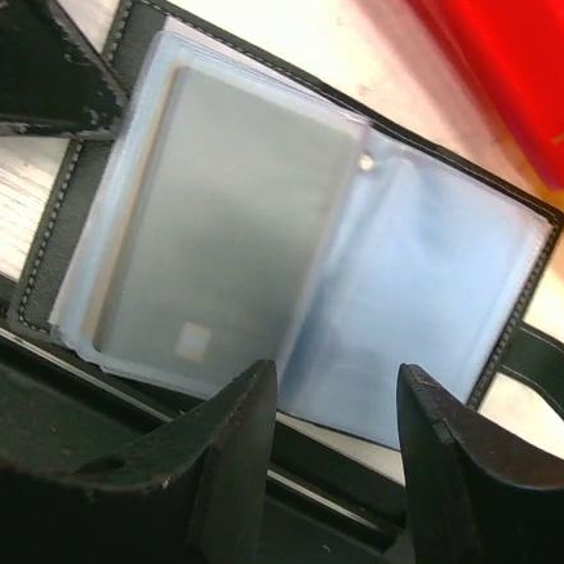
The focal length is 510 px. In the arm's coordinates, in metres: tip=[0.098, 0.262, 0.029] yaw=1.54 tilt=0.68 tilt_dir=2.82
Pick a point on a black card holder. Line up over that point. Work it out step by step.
Black card holder: at (524, 354)
Going straight down, the gripper lands at: (323, 352)
Error right in the picture ≈ 0.079 m
Error up in the picture ≈ -0.008 m
Picture right, in the arm's axes = (cos(yaw), sin(yaw)) = (cos(1.54), sin(1.54)) = (0.031, 1.000)
Picture up, in the arm's axes = (-sin(yaw), cos(yaw)) = (-1.000, 0.031)
Move = error right × picture right + error up × picture up = 0.079 × (0.031, 1.000) + (-0.008) × (-1.000, 0.031) = (0.010, 0.079) m
Target = tip + move = (0.098, 0.262) + (0.010, 0.079) = (0.108, 0.341) m
Length of the move = √(0.010² + 0.079²) = 0.080 m
Lined up before the move (within 0.02 m)? 0.080 ≥ 0.02, so no
